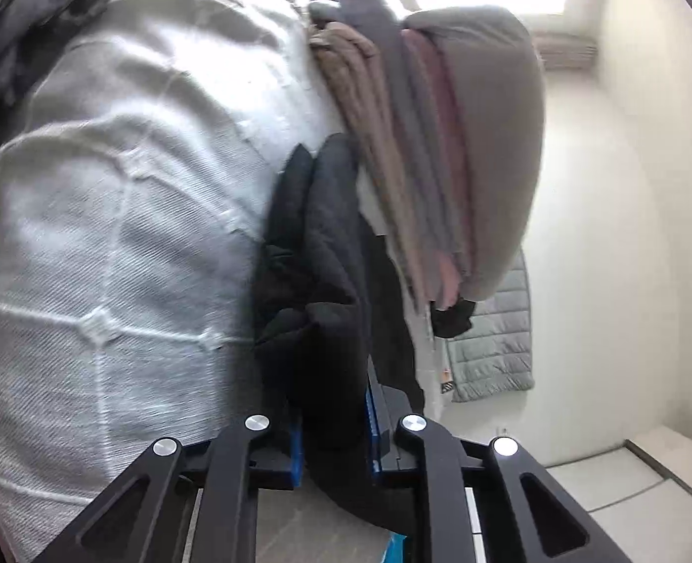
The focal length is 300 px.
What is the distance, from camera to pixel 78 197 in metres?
0.086

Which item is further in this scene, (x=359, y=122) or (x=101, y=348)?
(x=359, y=122)

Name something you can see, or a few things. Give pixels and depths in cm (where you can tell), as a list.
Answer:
- black garment [319, 281]
- grey quilted jacket [492, 341]: 197.9 cm
- pale tiled floor [630, 499]
- white bedspread [101, 242]: 9.5 cm

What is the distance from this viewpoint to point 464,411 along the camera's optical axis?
2.061 m

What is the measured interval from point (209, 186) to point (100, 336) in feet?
0.360

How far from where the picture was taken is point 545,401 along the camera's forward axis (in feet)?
6.006

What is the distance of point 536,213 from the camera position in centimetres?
208.0

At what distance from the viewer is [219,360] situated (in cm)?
15.4

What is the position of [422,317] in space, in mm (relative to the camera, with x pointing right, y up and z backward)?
(317, -147, -1230)

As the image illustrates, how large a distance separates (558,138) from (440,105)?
2459 millimetres

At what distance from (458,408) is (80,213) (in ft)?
7.991

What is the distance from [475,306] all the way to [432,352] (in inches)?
15.14

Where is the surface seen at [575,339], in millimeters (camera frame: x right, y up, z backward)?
(1772, -434, -1819)

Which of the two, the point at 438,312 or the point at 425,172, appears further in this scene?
the point at 438,312

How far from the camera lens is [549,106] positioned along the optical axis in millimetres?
2108

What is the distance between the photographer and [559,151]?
2046 millimetres

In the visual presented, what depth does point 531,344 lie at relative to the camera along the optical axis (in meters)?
1.917

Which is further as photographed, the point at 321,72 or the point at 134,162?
the point at 321,72
